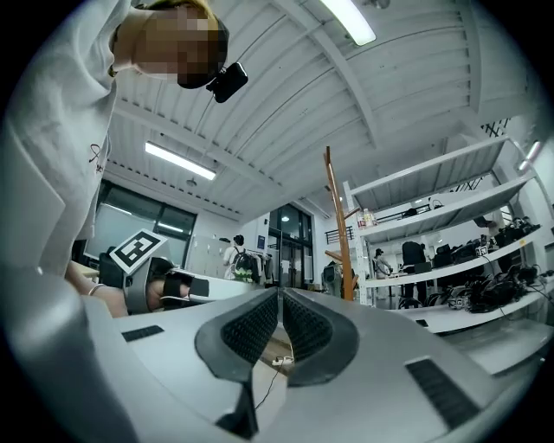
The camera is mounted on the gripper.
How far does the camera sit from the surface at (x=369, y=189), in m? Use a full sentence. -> The distance from the camera to the surface at (x=369, y=189) comes out to 1.05 m.
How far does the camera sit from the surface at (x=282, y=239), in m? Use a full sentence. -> The distance from the camera to the surface at (x=282, y=239) comes out to 5.34 m.
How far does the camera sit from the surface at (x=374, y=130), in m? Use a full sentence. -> The distance from the camera to the surface at (x=374, y=130) comes out to 1.22 m.
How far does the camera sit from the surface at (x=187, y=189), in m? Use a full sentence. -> The distance from the camera to the surface at (x=187, y=189) comes out to 2.87 m.
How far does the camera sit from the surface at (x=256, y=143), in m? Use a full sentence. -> The distance from the camera to the surface at (x=256, y=143) comes out to 1.77 m.
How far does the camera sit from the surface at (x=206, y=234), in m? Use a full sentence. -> The distance from the camera to the surface at (x=206, y=234) comes out to 3.16 m.
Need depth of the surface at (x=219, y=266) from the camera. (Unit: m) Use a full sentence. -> The surface at (x=219, y=266) lies at roughly 2.74 m from the camera.
